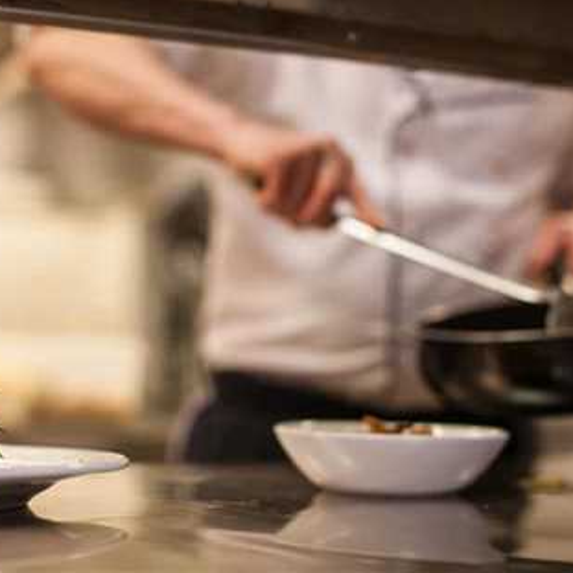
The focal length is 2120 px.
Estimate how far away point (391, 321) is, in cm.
192.4
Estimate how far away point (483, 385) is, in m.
1.562
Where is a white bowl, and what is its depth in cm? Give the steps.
Location: (389, 457)
Edge pixels: (286, 452), (492, 459)
Apparent size = √((492 - 286)² + (459 - 452)²) = 206 px
Physical size ≈ 13.3 cm
Distance from the camera = focal length × physical size / apparent size = 2120 × 13.3 / 206 = 136.9 cm
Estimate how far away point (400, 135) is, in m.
1.942
